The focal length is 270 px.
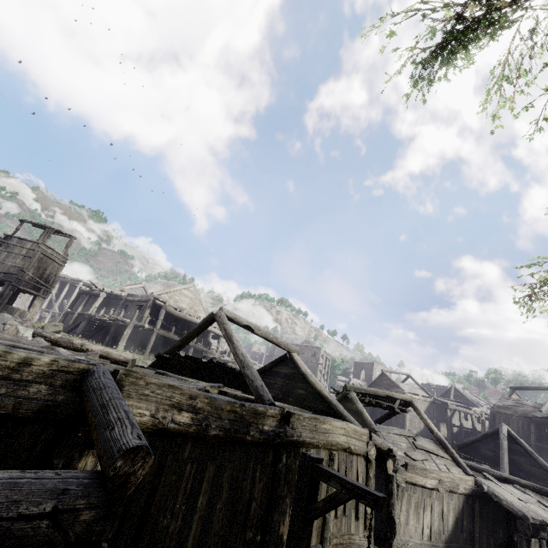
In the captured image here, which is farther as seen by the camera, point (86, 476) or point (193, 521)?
point (193, 521)

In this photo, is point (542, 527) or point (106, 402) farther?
point (542, 527)

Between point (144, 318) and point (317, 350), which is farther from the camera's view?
point (317, 350)

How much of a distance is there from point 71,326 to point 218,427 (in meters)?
27.2

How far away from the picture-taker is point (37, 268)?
2378 cm

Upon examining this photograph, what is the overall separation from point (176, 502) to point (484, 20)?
8.38 meters

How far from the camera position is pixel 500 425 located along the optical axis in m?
21.4

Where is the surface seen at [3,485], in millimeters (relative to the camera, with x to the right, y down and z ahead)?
(-2109, 1647, 2139)

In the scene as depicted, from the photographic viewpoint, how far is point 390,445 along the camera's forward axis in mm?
10805

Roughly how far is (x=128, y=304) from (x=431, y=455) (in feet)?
89.2

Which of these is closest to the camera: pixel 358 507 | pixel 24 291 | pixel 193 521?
pixel 193 521

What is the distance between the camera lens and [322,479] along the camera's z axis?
4.50 metres

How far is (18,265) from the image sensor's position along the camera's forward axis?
22578 millimetres

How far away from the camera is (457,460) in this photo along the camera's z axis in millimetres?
15133

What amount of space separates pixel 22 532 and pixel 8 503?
0.23 meters

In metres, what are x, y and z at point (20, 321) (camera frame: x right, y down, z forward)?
(-16.48, 3.09, 17.84)

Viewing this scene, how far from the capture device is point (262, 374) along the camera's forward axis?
14.8 m

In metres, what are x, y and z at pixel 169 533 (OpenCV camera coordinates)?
(-1.84, 4.58, 4.85)

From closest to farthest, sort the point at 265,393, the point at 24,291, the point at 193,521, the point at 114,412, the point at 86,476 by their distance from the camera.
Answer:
the point at 86,476
the point at 114,412
the point at 193,521
the point at 265,393
the point at 24,291

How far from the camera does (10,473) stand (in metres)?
2.26

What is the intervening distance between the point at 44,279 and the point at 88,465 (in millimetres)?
27205

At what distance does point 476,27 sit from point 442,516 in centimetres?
1861

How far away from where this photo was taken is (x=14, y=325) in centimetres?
1636
